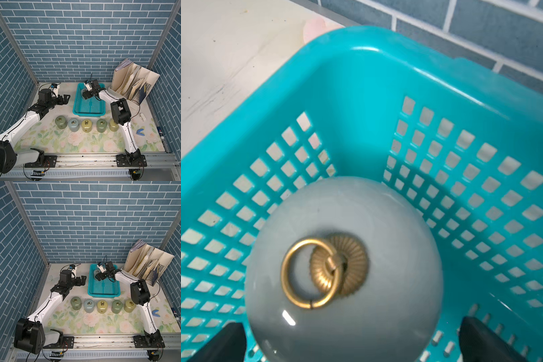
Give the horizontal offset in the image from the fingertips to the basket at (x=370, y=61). 11 mm right
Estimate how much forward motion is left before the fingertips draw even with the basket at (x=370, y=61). 63 mm
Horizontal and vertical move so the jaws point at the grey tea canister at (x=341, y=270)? 1 mm left, then 32 mm up
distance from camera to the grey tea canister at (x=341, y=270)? 78 mm
